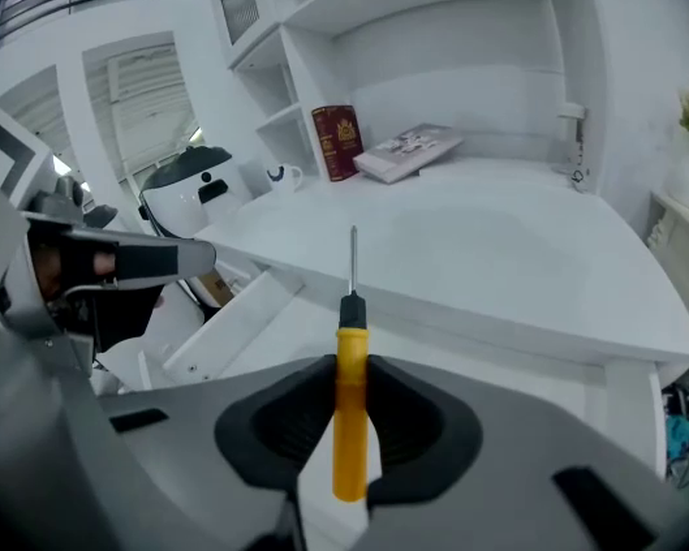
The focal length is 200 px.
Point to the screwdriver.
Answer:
[349, 414]

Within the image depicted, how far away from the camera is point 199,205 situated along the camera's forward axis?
83.2 cm

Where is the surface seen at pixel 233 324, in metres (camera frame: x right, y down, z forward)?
(-0.185, 0.085, 0.305)

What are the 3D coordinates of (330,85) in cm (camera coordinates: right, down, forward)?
(-5.3, -61.5, 47.5)

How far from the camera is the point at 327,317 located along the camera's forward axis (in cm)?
34.7

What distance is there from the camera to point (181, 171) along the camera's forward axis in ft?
2.36

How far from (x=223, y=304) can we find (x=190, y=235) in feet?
1.28

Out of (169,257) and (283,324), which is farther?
(283,324)

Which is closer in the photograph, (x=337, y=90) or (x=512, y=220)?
(x=512, y=220)

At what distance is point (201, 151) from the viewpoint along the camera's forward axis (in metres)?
0.78

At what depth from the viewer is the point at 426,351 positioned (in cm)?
25.6

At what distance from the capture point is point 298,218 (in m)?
0.39

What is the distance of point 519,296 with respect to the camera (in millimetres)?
132

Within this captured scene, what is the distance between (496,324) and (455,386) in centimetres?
9.7

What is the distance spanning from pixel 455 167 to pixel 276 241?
0.48 m

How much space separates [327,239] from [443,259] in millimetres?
164

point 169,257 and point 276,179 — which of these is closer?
point 169,257

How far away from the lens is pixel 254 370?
29.3 cm
